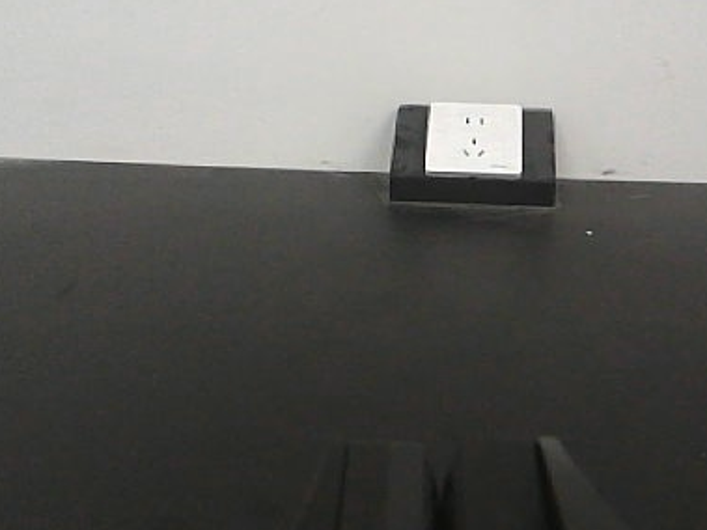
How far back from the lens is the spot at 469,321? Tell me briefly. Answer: 54.4cm from the camera.
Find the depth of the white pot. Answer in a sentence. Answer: I don't see the white pot anywhere in the frame.
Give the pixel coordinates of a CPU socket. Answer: This image doesn't seem to have a CPU socket in it.
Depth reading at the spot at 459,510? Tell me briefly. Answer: Close to 9.9cm.
